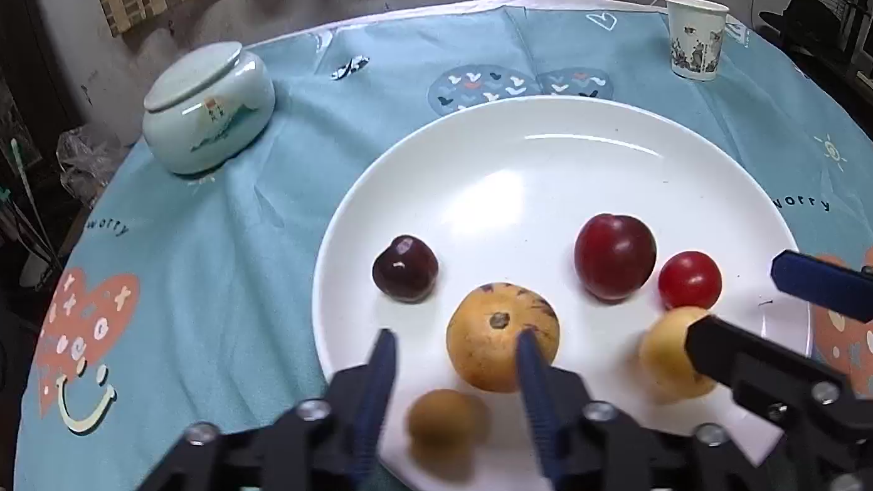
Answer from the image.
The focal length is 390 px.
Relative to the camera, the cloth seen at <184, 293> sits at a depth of 20.5 cm.
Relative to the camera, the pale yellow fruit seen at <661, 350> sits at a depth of 12.7 cm.
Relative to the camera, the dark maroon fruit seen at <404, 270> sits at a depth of 18.0 cm.
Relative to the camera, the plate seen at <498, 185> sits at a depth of 23.6 cm.
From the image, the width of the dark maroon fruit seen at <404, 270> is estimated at 2.9 cm.
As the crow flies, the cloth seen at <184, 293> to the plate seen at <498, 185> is 21.6 cm.
